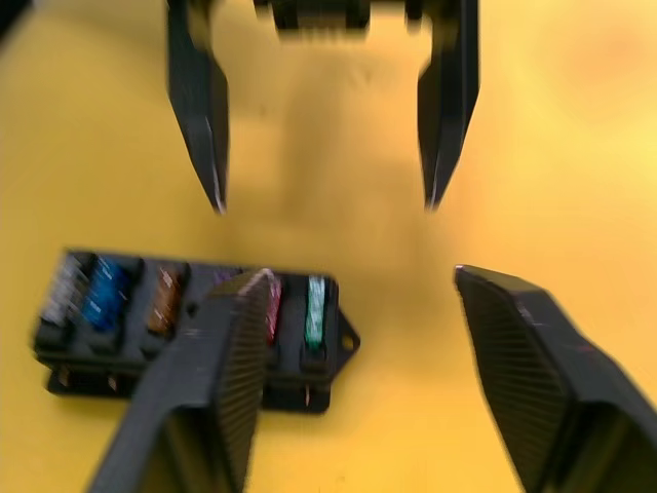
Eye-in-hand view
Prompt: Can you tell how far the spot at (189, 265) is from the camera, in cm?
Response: Estimated at 13.9 centimetres.

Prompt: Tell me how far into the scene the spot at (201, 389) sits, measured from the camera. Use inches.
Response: Looks like 2.3 inches.

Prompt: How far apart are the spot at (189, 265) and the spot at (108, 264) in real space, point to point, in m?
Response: approx 0.026 metres

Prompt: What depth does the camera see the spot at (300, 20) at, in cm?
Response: The spot at (300, 20) sits about 14.5 centimetres away.

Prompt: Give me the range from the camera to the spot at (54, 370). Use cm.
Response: It's roughly 13.5 centimetres from the lens.

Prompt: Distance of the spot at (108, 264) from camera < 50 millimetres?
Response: no

